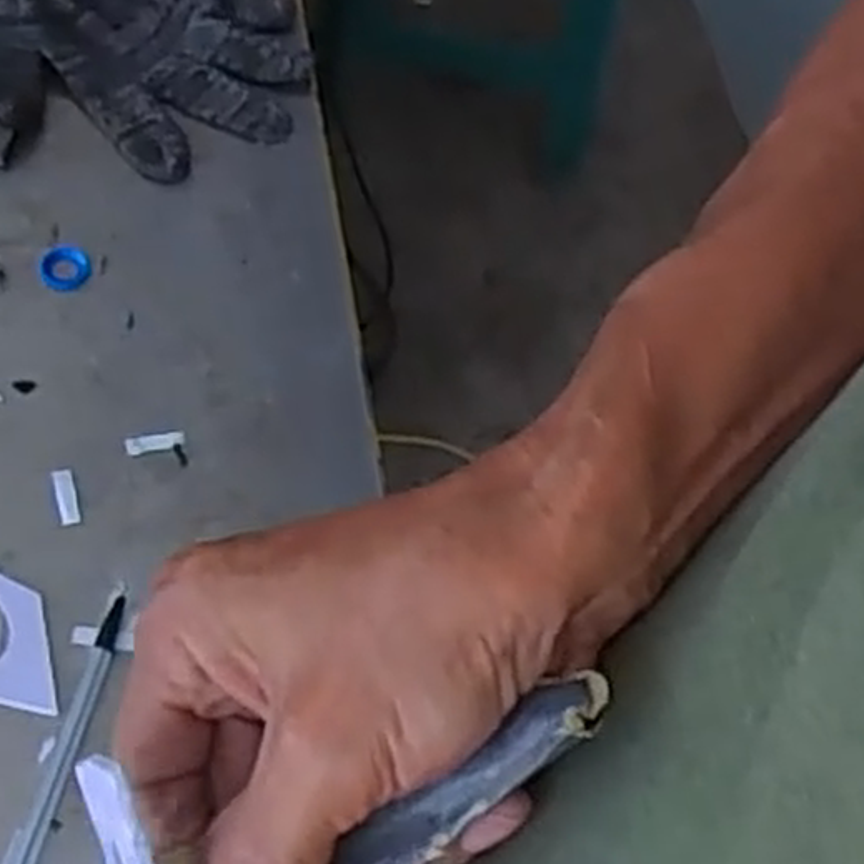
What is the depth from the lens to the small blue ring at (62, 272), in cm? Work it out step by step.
Opposite edges: (39, 268), (92, 268)
True size across the line of sight ≈ 2.4 cm
Apparent size = 92 − 39 = 53 px
Focal length ≈ 1300 px
Distance from the camera = focal length × true size / apparent size = 1300 × 2.4 / 53 = 58.9 cm
